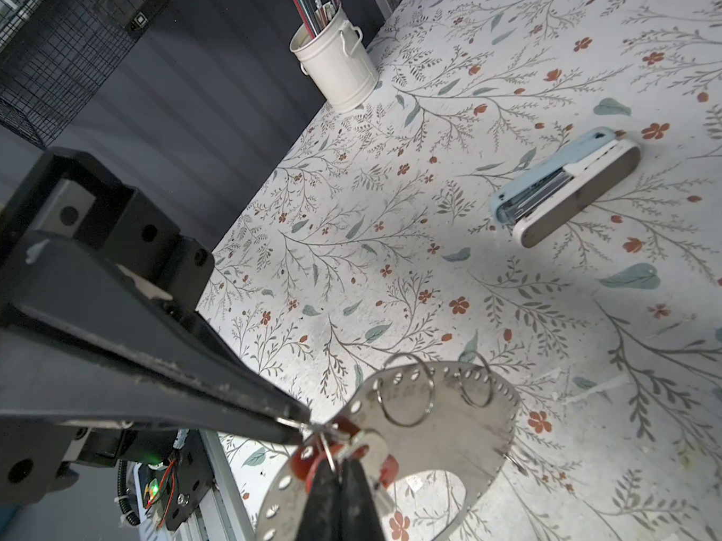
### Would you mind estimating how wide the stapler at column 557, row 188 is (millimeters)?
around 47mm

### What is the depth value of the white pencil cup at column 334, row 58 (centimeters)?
around 52.9cm

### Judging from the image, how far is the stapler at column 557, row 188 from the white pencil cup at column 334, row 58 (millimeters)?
around 386mm

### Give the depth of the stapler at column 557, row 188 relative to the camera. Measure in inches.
around 11.2in

